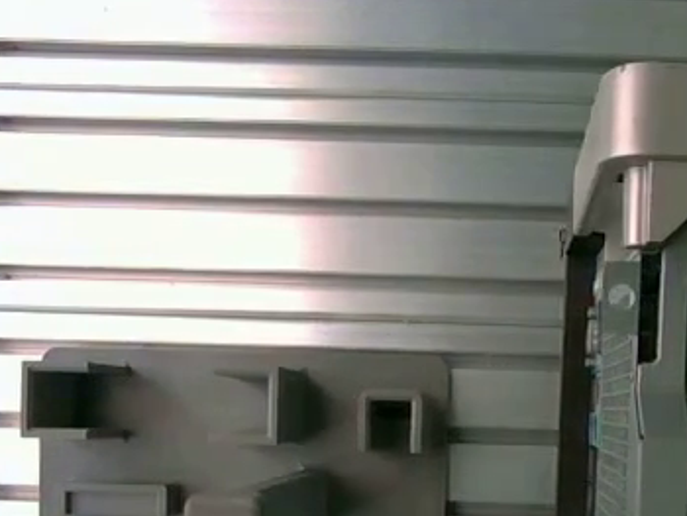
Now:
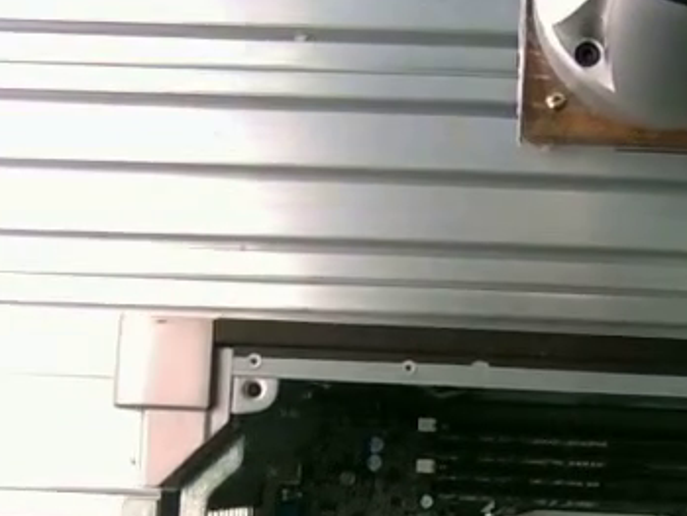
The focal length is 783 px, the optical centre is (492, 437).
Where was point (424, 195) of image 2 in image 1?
out of view
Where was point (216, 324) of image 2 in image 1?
out of view
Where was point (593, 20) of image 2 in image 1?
out of view
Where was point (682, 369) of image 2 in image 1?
out of view
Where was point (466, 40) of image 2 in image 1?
out of view
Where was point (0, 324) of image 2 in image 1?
[287, 149]
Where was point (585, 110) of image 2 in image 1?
out of view
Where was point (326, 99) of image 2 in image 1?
out of view
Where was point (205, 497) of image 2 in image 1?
out of view
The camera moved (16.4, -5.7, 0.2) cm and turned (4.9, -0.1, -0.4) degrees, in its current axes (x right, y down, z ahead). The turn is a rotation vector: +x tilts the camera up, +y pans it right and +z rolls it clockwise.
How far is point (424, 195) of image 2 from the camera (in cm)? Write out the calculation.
Match in image 1: out of view, so can't triangulate
Estimated depth ≈ 42.8 cm
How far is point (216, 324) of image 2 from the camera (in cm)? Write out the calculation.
Match in image 1: out of view, so can't triangulate
Estimated depth ≈ 25.0 cm
